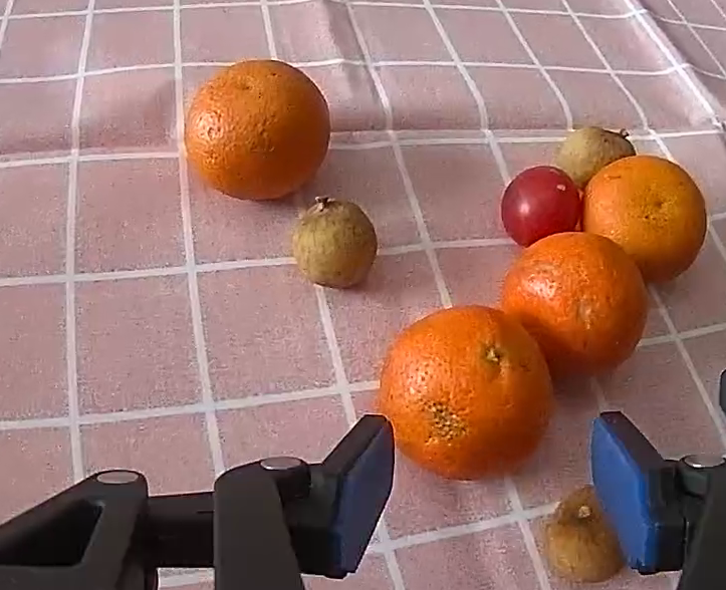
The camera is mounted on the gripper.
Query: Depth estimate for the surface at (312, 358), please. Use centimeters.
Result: 21.3 cm.
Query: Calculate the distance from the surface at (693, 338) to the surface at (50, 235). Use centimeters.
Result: 21.4 cm.
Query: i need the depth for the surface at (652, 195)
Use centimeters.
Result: 22.5 cm.
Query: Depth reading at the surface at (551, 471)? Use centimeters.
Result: 20.4 cm.
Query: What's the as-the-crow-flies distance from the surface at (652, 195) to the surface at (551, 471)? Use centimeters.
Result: 9.4 cm.
